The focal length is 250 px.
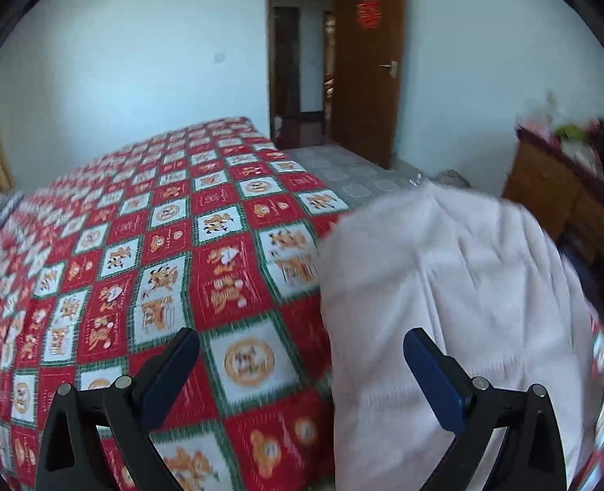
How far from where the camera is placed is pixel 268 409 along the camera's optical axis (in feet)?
0.59

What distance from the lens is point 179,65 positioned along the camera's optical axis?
1430mm

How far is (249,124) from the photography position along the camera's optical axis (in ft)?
3.25

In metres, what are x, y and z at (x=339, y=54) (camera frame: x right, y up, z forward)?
(0.385, 1.990, 1.958)

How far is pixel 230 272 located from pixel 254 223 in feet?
0.36

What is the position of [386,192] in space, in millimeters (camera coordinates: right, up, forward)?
(615, 393, 1702)

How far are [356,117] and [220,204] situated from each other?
2.23 m

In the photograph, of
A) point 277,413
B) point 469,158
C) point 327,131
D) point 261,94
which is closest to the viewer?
point 277,413

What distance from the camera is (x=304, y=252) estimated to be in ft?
1.10

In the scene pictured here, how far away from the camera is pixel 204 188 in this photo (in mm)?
491

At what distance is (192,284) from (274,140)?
7.457 ft

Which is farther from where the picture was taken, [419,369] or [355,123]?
[355,123]

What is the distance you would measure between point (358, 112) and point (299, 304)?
2.37 meters

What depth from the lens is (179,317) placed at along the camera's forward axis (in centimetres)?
25.2

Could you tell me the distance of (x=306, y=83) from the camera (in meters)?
3.36

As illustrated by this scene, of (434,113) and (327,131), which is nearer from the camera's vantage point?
(434,113)

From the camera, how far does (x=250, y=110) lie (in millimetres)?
1973

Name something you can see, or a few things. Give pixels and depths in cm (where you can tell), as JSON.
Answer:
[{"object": "open wooden door", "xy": [364, 75], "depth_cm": 181.0}, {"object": "cluttered wooden cabinet", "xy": [558, 191]}, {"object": "red patchwork bedspread", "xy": [146, 243], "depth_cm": 35.9}]
